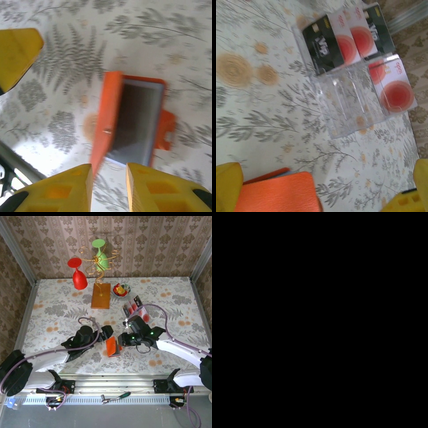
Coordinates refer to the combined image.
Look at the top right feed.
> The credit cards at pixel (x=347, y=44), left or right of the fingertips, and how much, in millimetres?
35 to the right
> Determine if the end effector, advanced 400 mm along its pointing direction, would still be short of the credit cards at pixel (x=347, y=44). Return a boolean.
false
